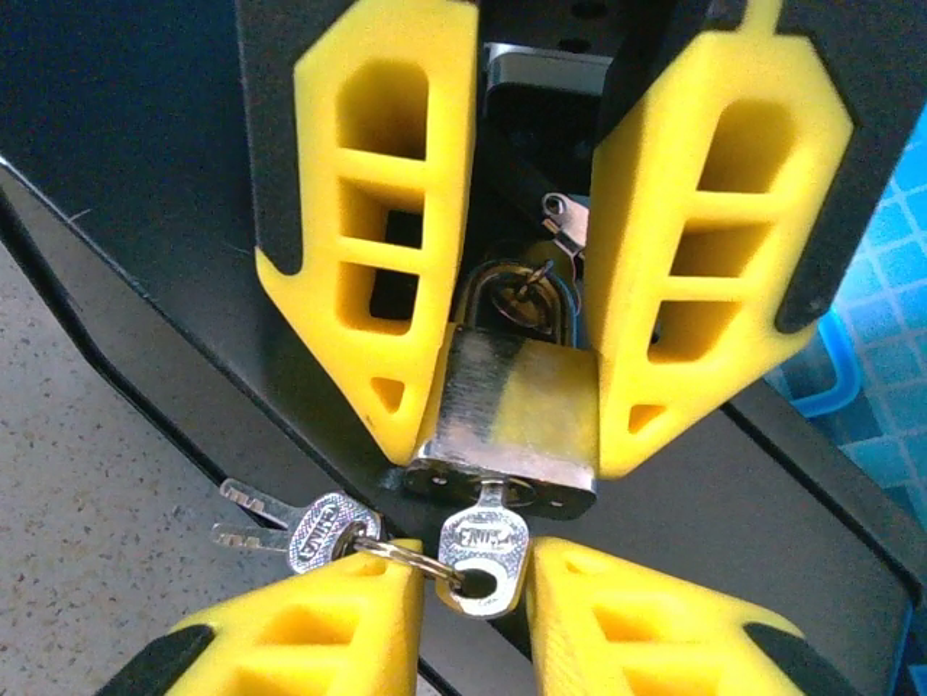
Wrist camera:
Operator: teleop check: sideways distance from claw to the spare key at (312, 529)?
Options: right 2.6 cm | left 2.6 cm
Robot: left 2.6 cm
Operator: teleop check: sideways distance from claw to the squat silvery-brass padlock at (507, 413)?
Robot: right 0.5 cm
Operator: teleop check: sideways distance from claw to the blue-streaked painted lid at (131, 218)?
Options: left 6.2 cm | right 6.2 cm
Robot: left 6.2 cm
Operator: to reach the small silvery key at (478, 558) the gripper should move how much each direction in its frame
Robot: right 0.1 cm, up 0.9 cm and back 0.7 cm
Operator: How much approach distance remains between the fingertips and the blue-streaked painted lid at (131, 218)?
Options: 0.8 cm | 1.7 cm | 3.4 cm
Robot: 3.4 cm
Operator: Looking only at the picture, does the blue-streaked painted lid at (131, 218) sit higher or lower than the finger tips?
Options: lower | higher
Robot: higher
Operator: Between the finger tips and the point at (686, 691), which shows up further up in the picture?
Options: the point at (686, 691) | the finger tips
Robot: the finger tips
